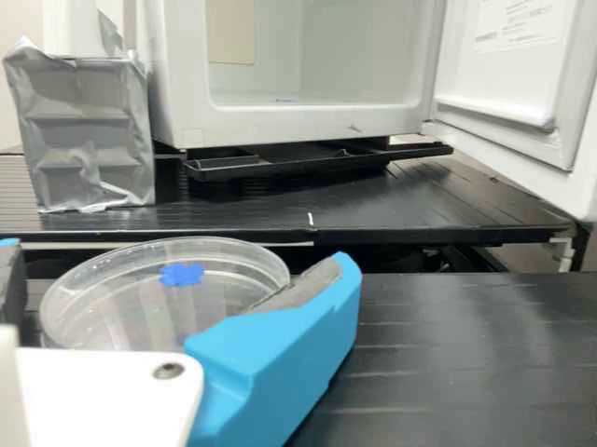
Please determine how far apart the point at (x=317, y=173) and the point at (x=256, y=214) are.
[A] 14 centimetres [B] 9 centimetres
[A]
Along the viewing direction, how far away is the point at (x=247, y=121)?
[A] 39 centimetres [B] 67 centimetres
[A]
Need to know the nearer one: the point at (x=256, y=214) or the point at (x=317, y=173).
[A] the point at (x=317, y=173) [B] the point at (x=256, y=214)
[B]
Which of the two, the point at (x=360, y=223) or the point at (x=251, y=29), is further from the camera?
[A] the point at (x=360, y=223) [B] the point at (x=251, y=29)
[B]
